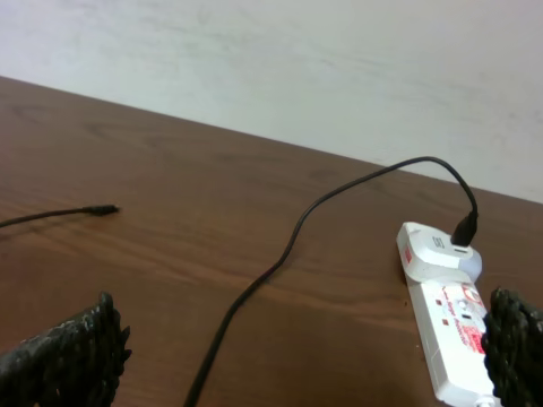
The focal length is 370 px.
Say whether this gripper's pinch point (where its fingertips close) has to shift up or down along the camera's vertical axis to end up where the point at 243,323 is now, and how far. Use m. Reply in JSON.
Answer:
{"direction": "down", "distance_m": 0.062}

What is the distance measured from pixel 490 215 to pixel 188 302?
17.27 inches

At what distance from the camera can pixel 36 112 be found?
579mm

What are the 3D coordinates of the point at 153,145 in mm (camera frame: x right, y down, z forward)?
(-169, -84, 542)

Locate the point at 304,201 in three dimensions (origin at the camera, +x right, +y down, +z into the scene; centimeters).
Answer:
(4.4, -0.2, 47.0)

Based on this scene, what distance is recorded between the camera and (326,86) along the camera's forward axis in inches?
22.08

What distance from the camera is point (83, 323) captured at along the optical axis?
0.085m

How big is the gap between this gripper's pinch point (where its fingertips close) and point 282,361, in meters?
0.197

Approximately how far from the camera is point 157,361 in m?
0.261

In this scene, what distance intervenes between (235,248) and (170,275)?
0.071 m

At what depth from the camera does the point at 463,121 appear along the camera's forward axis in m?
0.555

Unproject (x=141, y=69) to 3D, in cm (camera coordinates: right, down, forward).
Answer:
(-20.3, -21.2, 59.2)

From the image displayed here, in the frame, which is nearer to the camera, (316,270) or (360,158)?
(316,270)

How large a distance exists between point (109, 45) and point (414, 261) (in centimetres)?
54.4

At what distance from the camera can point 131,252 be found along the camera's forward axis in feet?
1.151

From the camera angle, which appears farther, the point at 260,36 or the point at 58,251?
the point at 260,36

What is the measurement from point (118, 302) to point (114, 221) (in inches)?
4.45

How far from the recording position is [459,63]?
20.33 inches

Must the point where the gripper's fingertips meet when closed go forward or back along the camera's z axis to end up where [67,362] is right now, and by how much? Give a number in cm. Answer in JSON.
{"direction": "back", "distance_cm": 1.9}

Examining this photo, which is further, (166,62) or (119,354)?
(166,62)

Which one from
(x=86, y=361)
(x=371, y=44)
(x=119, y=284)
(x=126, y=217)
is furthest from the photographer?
(x=371, y=44)

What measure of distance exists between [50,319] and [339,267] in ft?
0.821

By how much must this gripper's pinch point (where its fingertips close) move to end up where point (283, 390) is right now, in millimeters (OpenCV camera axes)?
(2, 95, 159)

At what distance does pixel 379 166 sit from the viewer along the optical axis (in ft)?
1.946

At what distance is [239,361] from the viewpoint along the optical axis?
0.269 metres

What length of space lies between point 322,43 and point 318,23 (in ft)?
0.092

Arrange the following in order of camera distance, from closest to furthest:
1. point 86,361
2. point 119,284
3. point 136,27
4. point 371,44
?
point 86,361 < point 119,284 < point 371,44 < point 136,27
